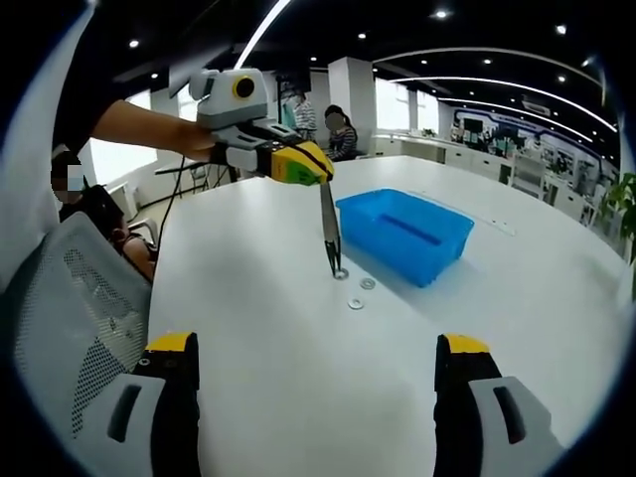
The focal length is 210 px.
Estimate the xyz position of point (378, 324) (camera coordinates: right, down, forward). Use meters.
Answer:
(0.053, 0.074, 0.173)

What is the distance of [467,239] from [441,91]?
6.747m

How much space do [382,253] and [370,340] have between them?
0.383ft

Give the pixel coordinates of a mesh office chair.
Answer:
(79, 297)

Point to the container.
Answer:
(401, 234)

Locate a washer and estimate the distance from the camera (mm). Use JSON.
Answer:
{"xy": [340, 274], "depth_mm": 237}

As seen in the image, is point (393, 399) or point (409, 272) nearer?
point (393, 399)

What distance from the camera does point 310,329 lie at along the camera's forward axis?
17.4cm

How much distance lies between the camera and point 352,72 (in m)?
3.152

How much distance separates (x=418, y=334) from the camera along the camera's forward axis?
0.157 m

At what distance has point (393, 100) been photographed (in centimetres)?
426.0

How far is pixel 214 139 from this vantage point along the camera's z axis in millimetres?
175

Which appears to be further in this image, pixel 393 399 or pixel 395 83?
pixel 395 83

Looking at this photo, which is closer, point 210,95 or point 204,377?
point 204,377

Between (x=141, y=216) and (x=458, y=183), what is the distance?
4.401 meters

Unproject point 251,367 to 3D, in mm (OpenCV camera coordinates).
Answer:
(-54, 100, 140)

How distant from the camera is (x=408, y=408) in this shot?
10.1cm

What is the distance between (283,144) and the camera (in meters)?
0.171

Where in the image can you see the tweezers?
[330,230]

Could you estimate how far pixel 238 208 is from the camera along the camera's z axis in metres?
0.448

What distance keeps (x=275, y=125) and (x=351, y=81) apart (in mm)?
4386
